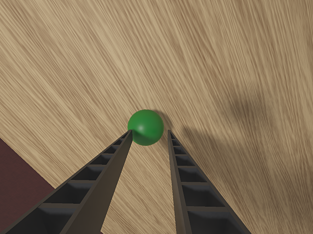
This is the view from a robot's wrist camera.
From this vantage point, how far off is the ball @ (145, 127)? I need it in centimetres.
13.2 cm
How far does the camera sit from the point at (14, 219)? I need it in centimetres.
136.8 cm
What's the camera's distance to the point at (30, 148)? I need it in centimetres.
18.7 cm
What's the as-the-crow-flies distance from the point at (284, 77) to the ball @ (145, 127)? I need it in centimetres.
17.5 cm
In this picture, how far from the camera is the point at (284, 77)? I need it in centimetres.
15.4 cm
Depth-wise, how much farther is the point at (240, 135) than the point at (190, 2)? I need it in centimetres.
4.8 cm
